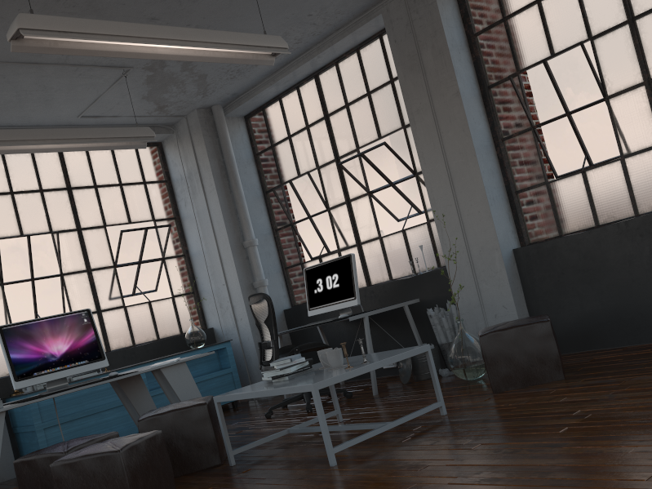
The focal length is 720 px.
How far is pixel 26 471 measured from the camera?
4.04 m

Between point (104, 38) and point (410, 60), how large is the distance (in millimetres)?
2963

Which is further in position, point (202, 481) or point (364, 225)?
point (364, 225)

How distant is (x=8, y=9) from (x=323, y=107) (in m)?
3.36

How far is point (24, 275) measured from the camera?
7124mm

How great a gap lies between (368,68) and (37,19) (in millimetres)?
3758

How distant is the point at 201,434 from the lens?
14.8 feet

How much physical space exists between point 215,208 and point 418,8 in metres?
3.09

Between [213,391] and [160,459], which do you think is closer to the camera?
[160,459]

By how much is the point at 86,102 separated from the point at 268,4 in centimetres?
218

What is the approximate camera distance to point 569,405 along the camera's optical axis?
384 centimetres

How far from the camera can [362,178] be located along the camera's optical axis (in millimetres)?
7076

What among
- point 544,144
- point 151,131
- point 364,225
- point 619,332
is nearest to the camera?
point 619,332

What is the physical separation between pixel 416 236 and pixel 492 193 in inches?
42.9

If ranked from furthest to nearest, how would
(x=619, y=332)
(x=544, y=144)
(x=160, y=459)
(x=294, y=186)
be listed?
1. (x=294, y=186)
2. (x=544, y=144)
3. (x=619, y=332)
4. (x=160, y=459)

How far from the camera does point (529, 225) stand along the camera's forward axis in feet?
19.7

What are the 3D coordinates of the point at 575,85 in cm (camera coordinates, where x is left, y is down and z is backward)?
(-186, -118, -554)

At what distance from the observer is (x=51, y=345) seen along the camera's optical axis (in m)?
5.23

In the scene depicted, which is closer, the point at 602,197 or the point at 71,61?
the point at 602,197

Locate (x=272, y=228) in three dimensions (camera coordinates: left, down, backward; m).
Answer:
(0.62, -0.18, -8.31)

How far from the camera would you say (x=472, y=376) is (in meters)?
5.43

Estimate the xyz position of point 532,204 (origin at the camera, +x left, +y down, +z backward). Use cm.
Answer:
(-168, -32, -597)

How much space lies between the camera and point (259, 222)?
8.22 m
